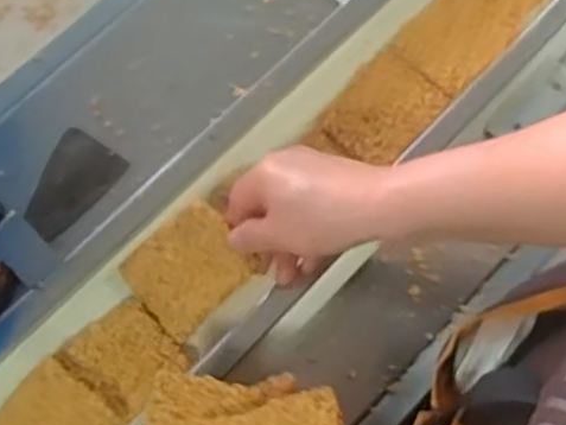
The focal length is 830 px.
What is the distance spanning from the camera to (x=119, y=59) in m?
0.640

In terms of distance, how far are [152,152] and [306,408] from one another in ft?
0.760

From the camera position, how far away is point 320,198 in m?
0.503

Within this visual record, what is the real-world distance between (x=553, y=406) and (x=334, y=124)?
33.0cm

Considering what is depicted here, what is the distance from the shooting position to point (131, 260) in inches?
23.37

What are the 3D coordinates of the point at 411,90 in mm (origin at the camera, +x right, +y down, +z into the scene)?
(99, -95, 642)

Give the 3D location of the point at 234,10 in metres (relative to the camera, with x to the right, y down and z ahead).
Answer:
(-0.039, -0.163, 0.658)

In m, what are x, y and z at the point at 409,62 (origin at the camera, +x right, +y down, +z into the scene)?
(0.100, -0.118, 0.648)

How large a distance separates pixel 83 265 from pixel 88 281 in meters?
0.013

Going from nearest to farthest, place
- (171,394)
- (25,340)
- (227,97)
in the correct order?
1. (171,394)
2. (25,340)
3. (227,97)

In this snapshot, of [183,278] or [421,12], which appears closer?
[183,278]

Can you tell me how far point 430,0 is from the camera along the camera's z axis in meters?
0.679

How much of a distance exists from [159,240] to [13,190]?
12.2 cm

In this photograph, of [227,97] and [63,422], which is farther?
[227,97]

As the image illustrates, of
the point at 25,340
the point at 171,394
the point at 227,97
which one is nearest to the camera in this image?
the point at 171,394

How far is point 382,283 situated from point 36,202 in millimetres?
264

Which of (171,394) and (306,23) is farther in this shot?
(306,23)

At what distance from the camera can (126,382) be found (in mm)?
581

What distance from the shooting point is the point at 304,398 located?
1.677 ft

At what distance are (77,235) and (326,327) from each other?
192mm

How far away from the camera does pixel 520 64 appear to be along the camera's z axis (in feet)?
2.117

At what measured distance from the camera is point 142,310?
1.942ft

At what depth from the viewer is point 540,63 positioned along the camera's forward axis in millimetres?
652
